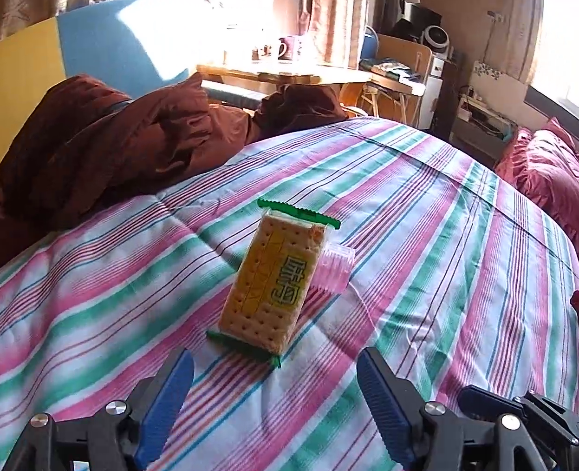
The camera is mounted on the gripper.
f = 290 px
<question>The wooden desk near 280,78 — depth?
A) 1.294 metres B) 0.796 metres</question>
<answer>B) 0.796 metres</answer>
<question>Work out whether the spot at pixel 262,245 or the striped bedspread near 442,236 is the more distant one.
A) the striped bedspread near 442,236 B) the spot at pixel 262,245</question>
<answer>A) the striped bedspread near 442,236</answer>
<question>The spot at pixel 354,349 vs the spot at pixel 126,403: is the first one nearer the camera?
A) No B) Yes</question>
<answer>A) No</answer>
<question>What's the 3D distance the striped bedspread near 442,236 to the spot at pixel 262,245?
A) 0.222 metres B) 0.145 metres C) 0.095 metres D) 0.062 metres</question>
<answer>A) 0.222 metres</answer>
